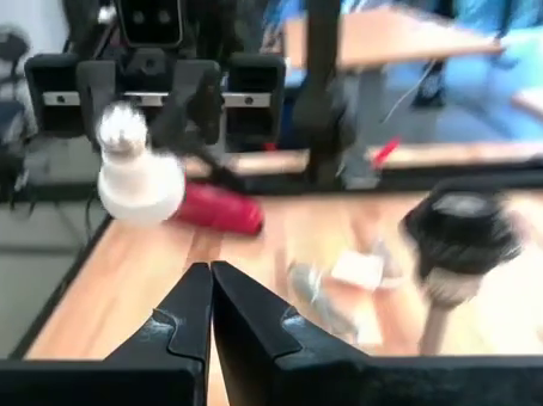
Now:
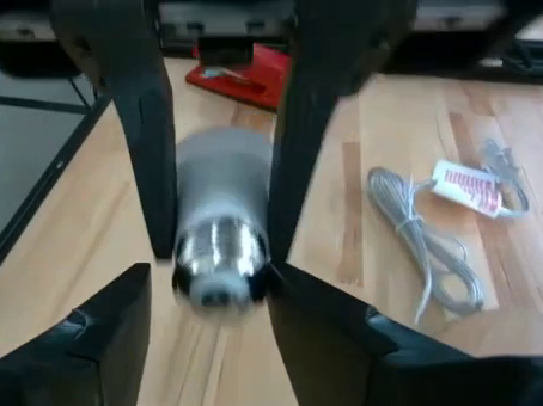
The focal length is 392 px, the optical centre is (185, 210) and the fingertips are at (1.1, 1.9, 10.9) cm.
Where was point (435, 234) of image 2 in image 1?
[336, 305]
